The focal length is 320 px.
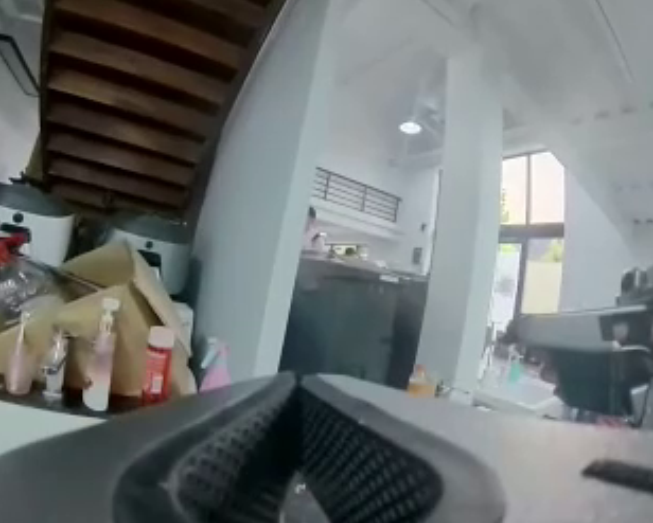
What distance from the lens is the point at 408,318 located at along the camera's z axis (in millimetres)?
1701

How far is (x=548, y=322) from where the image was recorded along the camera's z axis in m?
0.234

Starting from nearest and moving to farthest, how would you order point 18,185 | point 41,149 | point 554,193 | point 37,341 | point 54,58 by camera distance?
point 37,341, point 18,185, point 54,58, point 41,149, point 554,193

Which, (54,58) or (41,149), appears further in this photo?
(41,149)

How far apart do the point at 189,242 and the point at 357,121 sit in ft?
5.433

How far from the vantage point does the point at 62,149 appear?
1950 millimetres

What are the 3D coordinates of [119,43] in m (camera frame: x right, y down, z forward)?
(-1.290, -1.361, 1.485)

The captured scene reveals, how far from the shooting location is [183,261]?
1.819 meters

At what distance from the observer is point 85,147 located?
2043mm

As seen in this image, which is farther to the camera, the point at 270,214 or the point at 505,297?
the point at 505,297

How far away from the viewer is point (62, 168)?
2.115 meters

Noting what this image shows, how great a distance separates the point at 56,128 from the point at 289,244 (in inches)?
89.47

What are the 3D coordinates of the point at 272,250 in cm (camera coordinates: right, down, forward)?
(-20.7, -3.9, 121.0)

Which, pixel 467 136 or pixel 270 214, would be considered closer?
pixel 270 214

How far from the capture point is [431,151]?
2780 millimetres

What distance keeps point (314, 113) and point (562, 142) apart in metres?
2.620

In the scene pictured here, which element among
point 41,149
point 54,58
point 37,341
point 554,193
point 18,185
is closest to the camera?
point 37,341

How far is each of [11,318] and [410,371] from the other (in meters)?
1.749

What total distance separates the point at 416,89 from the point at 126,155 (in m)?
2.472

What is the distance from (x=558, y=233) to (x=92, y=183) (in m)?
6.077

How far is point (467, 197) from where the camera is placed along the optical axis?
5.062 ft

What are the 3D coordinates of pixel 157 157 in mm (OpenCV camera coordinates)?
(-1412, -858, 2364)

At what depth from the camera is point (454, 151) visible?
164.6 centimetres
